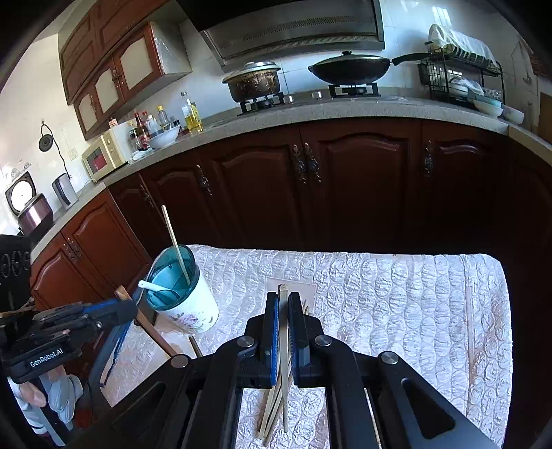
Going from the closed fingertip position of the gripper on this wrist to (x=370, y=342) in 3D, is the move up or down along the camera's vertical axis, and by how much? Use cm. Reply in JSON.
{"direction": "down", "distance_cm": 12.6}

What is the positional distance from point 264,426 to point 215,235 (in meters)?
0.94

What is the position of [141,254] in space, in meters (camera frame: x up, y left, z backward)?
(-0.076, 0.976, -1.307)

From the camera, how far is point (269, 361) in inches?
2.81

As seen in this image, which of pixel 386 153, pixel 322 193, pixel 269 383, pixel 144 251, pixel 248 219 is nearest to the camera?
pixel 269 383

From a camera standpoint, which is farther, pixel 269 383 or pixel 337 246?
pixel 337 246

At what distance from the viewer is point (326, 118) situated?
0.57 m

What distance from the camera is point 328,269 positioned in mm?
388

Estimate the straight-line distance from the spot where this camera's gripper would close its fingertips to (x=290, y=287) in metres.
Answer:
0.28

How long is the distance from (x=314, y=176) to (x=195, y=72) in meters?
1.10

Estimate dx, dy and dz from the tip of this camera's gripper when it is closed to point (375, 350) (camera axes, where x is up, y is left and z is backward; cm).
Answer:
(-13.6, -15.9, -16.1)

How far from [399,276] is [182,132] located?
129.5cm

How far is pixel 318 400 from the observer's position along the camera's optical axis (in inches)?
9.91

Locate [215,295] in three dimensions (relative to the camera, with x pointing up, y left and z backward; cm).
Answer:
(-11.7, 14.0, -45.9)

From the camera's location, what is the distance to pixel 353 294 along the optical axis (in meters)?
0.36

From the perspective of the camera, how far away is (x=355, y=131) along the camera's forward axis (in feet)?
1.90

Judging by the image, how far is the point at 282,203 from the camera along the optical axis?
0.84 meters

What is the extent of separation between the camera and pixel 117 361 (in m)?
0.35

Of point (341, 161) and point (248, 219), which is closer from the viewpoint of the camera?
point (341, 161)

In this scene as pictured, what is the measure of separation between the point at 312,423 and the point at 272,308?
0.26 m

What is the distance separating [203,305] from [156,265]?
0.433ft

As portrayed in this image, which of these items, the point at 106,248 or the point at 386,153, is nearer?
the point at 386,153

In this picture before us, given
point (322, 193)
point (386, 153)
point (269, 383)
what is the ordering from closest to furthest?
point (269, 383), point (386, 153), point (322, 193)

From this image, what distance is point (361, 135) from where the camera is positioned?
0.58 meters

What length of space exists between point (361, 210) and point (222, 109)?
1.05 m

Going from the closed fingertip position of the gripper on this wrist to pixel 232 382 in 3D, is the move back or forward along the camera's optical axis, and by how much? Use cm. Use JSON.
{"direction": "back", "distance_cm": 7.3}

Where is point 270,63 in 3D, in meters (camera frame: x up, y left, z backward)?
(0.744, 0.029, -0.641)
